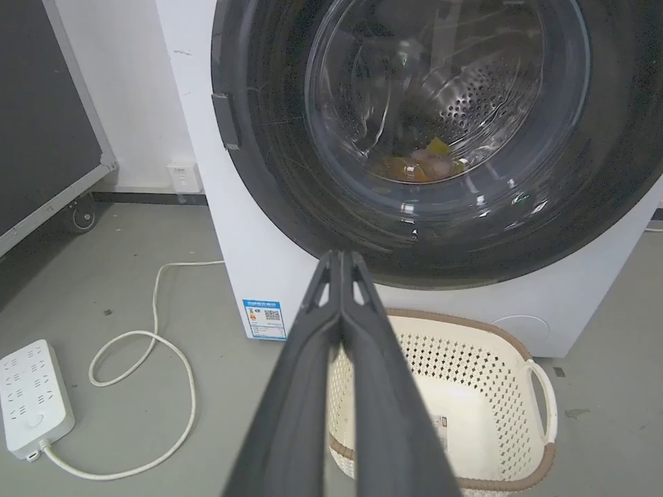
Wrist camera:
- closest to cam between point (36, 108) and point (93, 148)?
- point (36, 108)
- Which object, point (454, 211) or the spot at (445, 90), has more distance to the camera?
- point (454, 211)
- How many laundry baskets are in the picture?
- One.
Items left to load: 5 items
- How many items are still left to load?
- There are 5 items left to load.
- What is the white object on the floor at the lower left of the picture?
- It is a power strip with a white cord.
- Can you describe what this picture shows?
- A gripper points toward a white front-loading washing machine with a dark round door, with a cream basket in front of it and a power strip on the grey floor.
